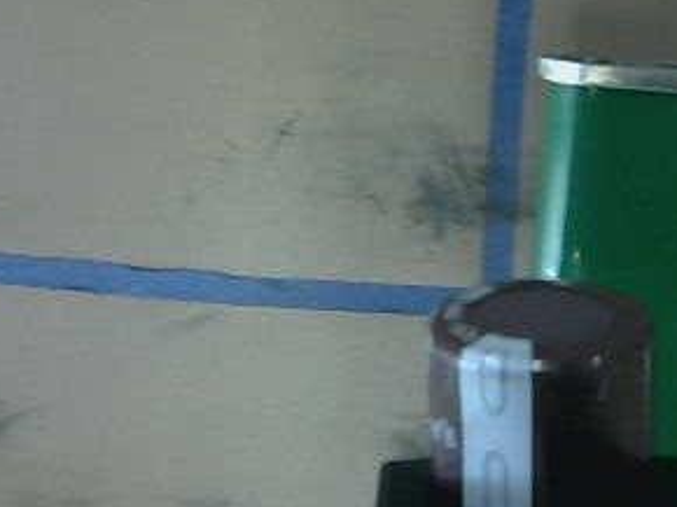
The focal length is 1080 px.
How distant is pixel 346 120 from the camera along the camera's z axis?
347 millimetres

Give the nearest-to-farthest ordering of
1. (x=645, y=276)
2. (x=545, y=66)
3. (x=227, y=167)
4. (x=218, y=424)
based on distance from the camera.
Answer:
(x=645, y=276)
(x=545, y=66)
(x=227, y=167)
(x=218, y=424)

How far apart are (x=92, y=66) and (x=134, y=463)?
137mm

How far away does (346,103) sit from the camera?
34.6cm

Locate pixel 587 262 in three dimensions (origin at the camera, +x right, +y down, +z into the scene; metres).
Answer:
(0.064, 0.003, 0.277)

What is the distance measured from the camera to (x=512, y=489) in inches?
5.30

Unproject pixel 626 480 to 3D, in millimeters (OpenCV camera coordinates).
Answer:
(36, 29, 137)

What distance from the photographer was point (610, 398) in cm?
13.2

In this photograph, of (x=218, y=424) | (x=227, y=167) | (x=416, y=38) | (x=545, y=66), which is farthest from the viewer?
(x=218, y=424)

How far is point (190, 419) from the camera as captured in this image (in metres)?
0.383

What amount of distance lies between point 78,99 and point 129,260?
0.056 meters

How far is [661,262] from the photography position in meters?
0.272

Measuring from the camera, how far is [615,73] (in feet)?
0.867

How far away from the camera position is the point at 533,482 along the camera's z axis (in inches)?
5.25

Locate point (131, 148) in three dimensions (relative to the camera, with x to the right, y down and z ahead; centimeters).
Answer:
(-6.7, -3.5, 36.2)

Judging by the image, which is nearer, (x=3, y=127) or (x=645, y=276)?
(x=645, y=276)

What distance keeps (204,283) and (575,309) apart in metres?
0.240

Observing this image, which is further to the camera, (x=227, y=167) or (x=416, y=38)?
(x=227, y=167)

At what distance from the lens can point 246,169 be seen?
0.357m

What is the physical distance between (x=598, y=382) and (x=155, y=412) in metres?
0.273

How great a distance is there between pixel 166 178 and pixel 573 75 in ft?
0.490

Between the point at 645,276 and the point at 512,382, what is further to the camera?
the point at 645,276

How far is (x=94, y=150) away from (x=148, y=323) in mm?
61
